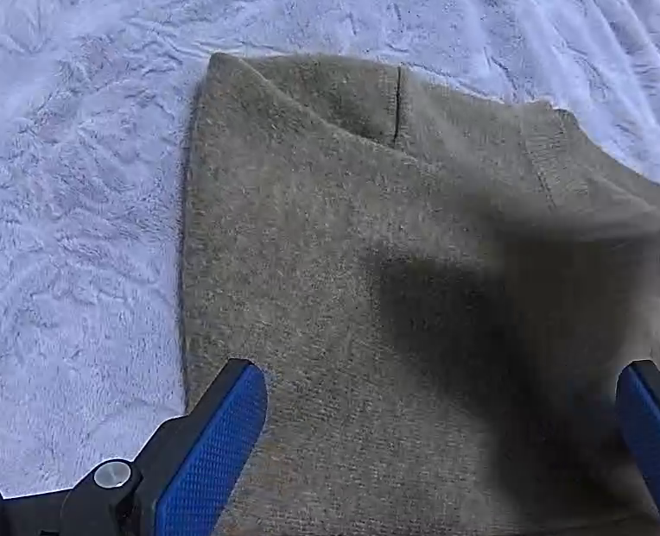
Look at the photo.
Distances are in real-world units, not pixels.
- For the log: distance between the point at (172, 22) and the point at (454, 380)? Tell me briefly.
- Somewhere around 177 mm.
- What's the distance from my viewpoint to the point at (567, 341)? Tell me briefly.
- Looks like 218 mm.
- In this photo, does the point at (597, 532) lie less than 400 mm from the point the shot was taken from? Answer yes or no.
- Yes.
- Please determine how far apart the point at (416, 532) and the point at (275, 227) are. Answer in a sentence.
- The distance is about 113 mm.
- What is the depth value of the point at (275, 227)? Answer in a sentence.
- The depth is 176 mm.
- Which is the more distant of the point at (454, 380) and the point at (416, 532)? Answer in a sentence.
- I'd go with the point at (454, 380).
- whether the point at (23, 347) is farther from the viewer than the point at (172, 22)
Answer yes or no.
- No.
